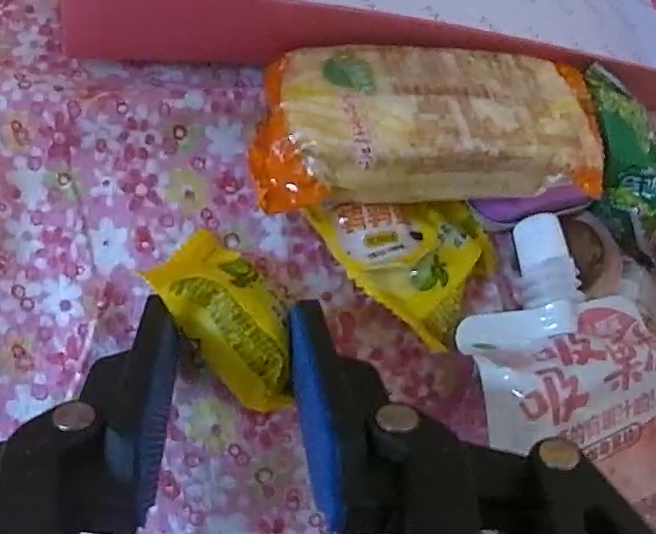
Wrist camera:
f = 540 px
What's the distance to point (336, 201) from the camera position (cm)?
Approximately 12.6 cm
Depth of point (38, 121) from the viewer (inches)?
Approximately 4.8 in
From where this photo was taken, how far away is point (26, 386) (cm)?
Approximately 10.8 cm
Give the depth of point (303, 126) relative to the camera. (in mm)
Approximately 117 mm
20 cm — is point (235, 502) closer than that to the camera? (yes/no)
Yes
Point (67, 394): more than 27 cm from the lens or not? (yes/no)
No
